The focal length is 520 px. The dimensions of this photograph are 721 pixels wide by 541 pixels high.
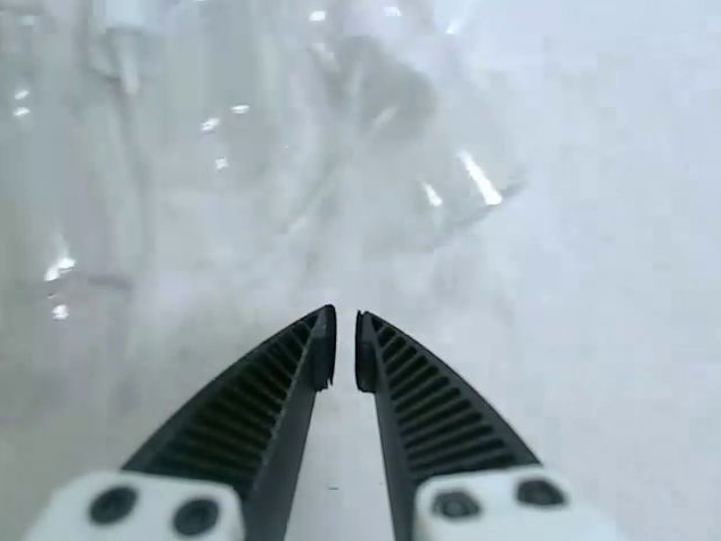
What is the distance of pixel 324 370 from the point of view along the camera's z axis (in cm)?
12.4

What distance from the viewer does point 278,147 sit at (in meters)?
0.177

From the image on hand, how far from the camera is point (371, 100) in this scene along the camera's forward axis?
0.608 ft

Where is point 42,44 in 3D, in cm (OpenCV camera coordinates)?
(-11.7, -8.3, 18.8)

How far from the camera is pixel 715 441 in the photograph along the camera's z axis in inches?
6.56

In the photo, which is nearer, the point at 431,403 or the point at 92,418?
the point at 431,403

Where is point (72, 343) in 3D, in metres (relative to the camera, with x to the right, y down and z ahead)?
(-0.089, 0.022, 0.159)

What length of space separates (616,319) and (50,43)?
0.735 ft

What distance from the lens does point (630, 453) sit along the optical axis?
16.3 cm

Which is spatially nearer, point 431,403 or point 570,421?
point 431,403

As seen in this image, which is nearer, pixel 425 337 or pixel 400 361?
pixel 400 361

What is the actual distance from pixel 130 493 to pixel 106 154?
137mm

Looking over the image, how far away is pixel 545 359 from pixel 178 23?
0.180 meters

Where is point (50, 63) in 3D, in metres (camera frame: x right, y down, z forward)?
(-0.113, -0.075, 0.186)

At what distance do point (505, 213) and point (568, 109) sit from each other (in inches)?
1.96

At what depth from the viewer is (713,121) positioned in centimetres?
20.0

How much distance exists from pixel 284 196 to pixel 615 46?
0.144 metres

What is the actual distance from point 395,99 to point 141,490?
153 millimetres

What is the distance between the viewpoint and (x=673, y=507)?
0.159 metres

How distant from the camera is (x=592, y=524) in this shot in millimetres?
72

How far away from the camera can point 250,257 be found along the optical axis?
16.9 centimetres
